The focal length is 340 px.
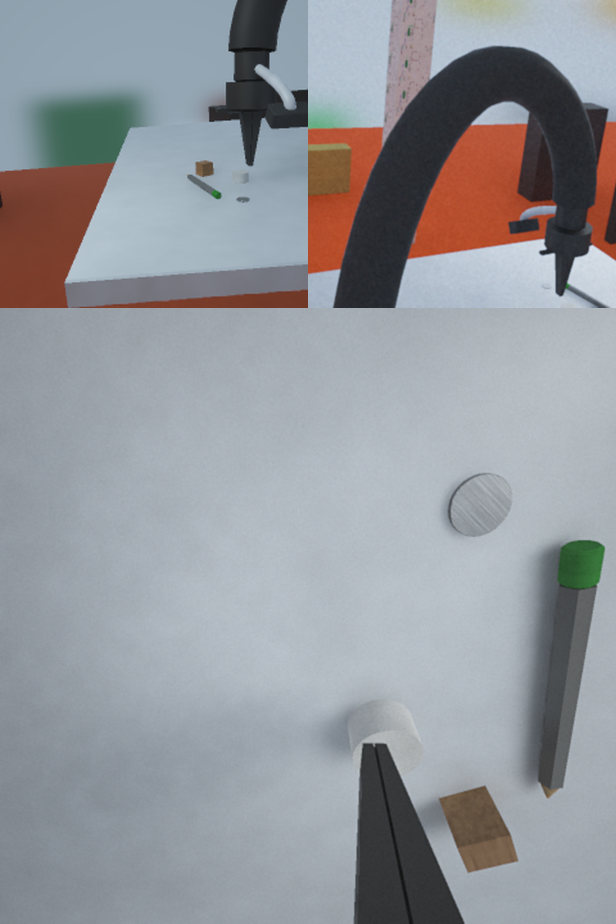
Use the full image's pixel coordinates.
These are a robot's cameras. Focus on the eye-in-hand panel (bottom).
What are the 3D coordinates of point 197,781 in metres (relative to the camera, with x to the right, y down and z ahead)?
(-0.053, 0.080, 0.165)

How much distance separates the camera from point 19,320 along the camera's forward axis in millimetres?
83

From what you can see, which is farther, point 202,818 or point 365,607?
point 202,818

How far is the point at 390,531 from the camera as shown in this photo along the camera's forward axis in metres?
0.11

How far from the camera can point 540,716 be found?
148 mm

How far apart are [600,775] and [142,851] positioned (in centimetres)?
24.4

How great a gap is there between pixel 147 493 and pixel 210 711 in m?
0.09

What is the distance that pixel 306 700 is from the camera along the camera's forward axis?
5.59 inches

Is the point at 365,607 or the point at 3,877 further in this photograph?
the point at 3,877

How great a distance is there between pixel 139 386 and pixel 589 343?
0.12 meters

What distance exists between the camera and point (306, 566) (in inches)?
4.49

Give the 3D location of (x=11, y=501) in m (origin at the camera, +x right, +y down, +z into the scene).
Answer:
(-0.089, -0.035, 0.103)

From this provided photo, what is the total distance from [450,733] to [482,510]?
0.320ft

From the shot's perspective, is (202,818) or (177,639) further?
(202,818)

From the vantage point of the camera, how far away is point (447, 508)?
0.346 feet

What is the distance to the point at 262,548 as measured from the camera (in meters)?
0.11

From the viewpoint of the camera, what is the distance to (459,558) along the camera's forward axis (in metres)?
0.11
